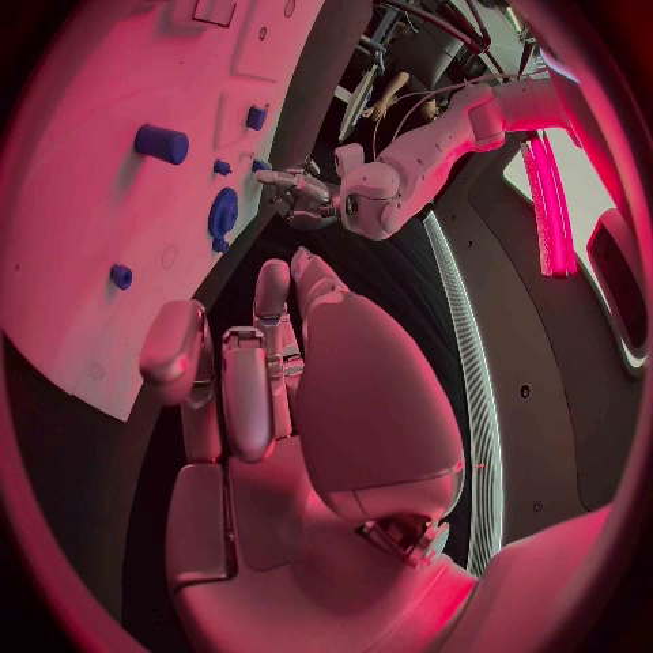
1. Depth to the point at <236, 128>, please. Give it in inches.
The estimated depth of the point at <236, 128> from the camera is 6.0 in.
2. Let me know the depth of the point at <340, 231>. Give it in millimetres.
Looking through the camera, the point at <340, 231> is about 1085 mm away.
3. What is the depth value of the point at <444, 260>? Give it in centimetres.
The camera is separated from the point at <444, 260> by 177.3 cm.
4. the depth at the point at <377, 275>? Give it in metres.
The range from the camera to the point at <377, 275> is 1.089 m.
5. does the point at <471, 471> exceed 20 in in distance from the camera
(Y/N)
Y.
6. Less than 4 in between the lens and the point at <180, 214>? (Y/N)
N.
